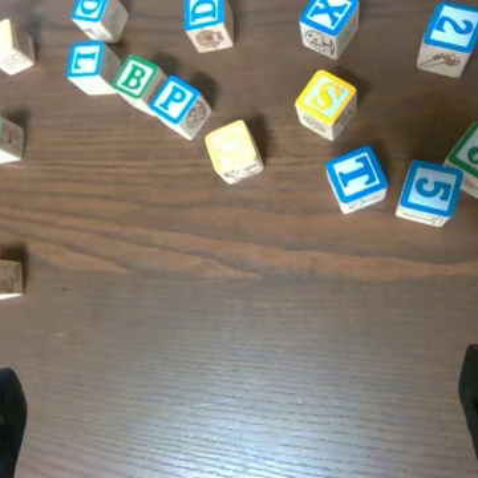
Before I pick it up, is the pale-yellow-topped cube @ [235, 150] wider than 2 cm? Yes or no? yes
Camera-to-pale-yellow-topped cube @ [235, 150] range, in cm? Leave out the unit. 29.3
